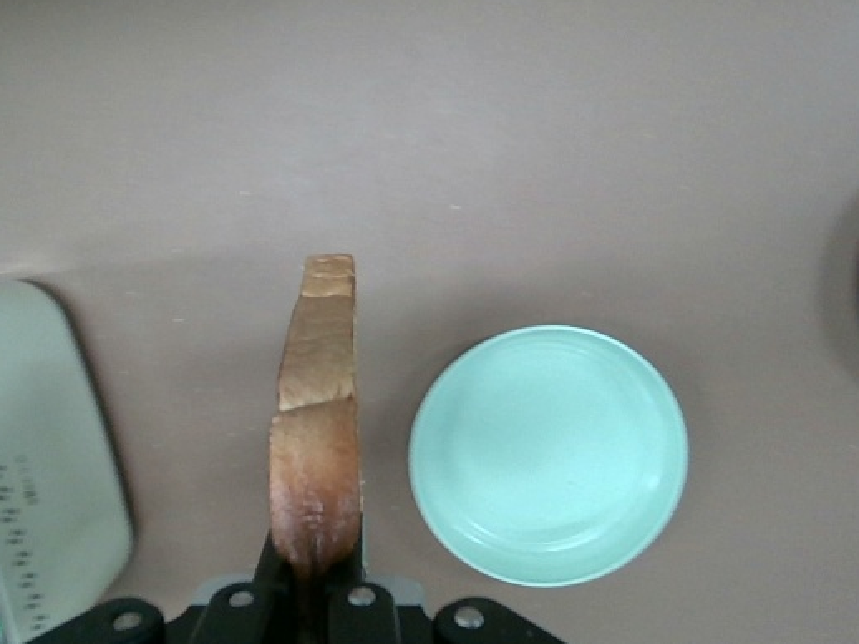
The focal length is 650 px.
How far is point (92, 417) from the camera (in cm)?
47.4
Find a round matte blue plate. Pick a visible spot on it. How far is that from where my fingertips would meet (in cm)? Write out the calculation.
Where the fingertips would meet: at (316, 546), depth: about 16.4 cm
Round matte blue plate: at (548, 437), depth: about 48.6 cm
Forward = object depth - fingertip depth = 48.6 - 16.4 = 32.2 cm
Right of the fingertips: about 15.5 cm
Down from the fingertips: about 3.9 cm
Distance = sqrt(forward^2 + right^2 + down^2) = sqrt(32.2^2 + 15.5^2 + 3.9^2) = 35.9 cm
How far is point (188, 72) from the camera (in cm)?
46.8
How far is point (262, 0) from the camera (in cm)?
46.0
